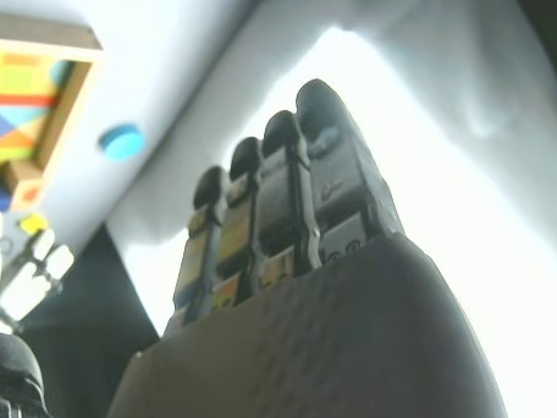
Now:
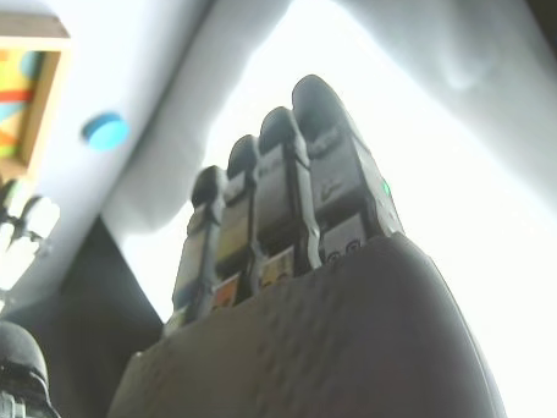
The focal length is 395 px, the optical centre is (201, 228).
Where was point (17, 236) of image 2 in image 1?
moved
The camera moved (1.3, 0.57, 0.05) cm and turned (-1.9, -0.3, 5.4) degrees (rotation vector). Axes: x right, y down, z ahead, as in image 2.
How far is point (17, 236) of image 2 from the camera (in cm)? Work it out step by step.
In image 1: it moved, so can't triangulate
Estimated depth ≈ 30.5 cm
